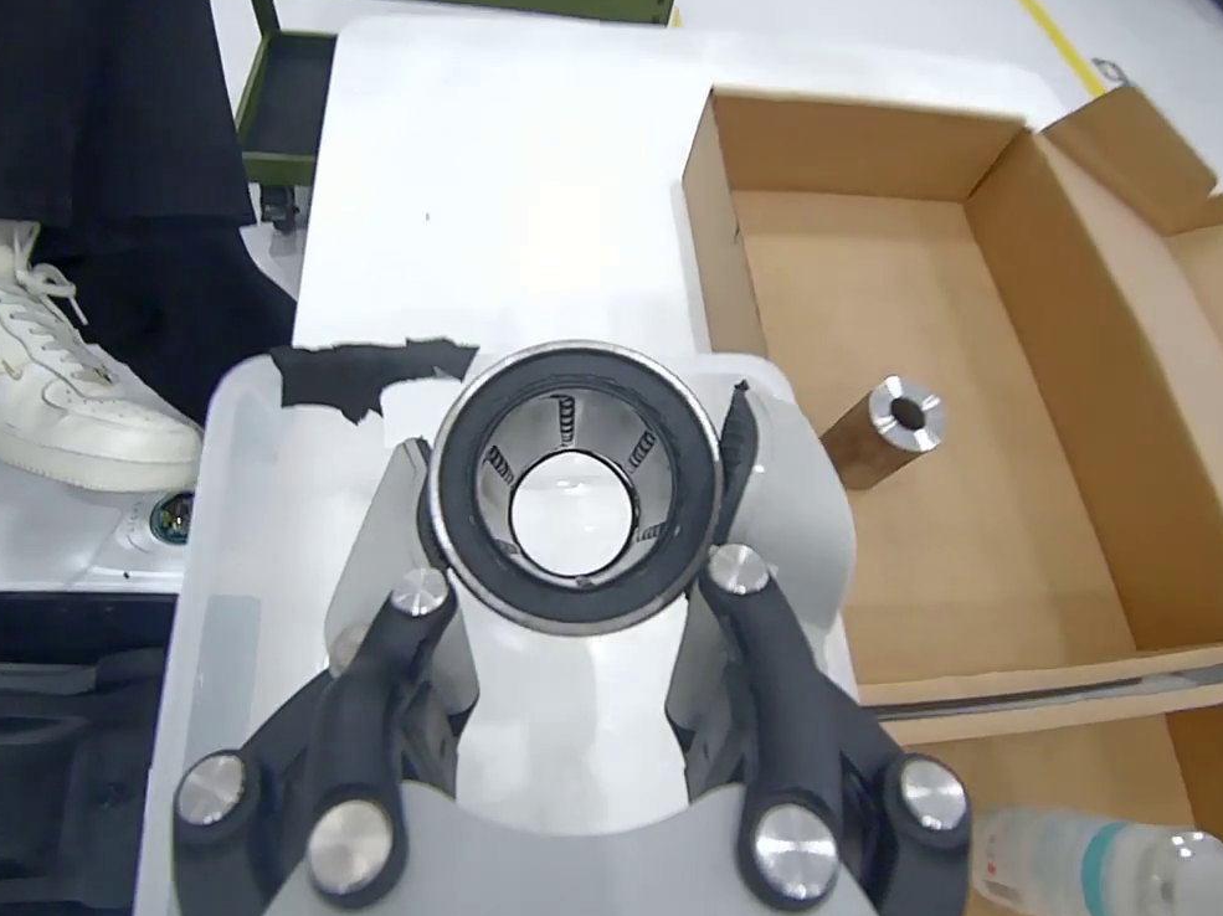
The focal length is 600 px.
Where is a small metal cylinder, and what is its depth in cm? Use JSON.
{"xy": [883, 431], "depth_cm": 26.2}
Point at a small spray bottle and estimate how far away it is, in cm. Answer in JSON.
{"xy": [1157, 890], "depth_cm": 15.5}
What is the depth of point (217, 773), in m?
0.07
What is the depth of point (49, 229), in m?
0.38
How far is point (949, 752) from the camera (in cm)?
25.4
